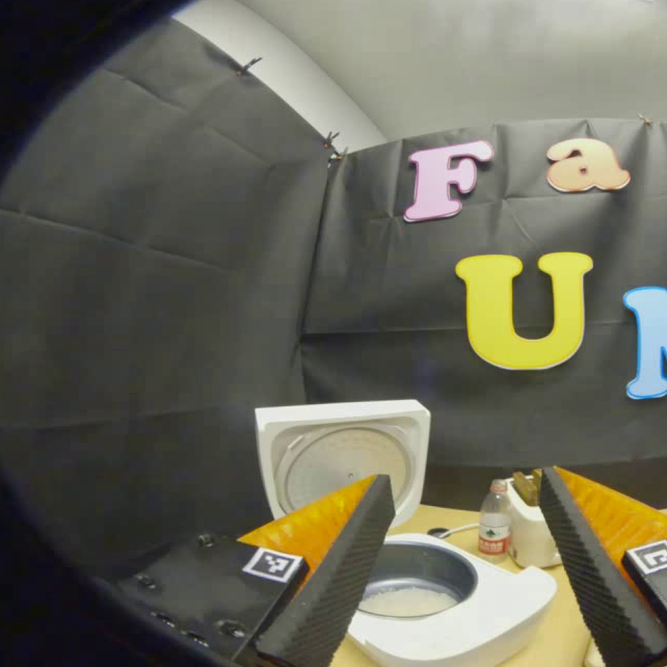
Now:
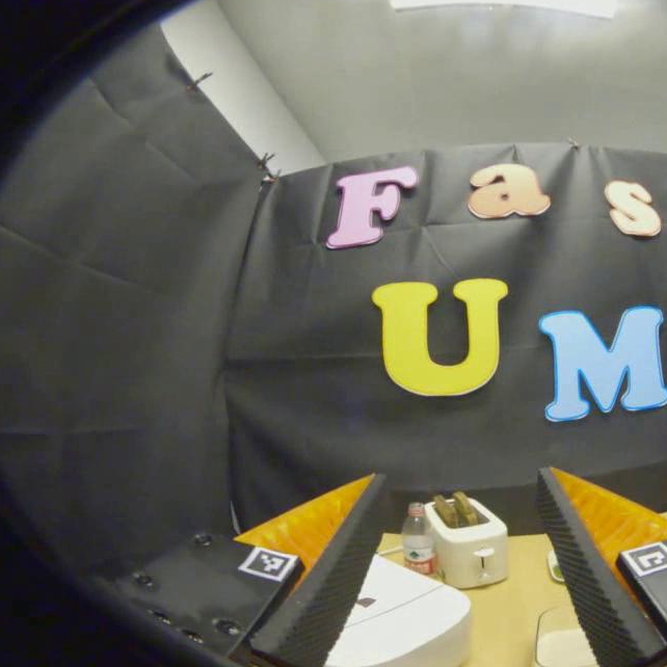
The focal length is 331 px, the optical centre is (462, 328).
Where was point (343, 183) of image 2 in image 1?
[416, 158]
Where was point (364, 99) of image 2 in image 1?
[419, 78]
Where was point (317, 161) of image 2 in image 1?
[382, 139]
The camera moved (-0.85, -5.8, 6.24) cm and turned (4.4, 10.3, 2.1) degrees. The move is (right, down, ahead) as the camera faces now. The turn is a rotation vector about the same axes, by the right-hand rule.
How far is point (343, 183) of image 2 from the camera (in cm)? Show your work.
Same point in image 1: (416, 158)
Lens distortion: too large to triangulate
Depth ≈ 96.6 cm
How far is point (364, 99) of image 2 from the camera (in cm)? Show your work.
Same point in image 1: (419, 78)
Lens distortion: too large to triangulate
Depth ≈ 185.4 cm
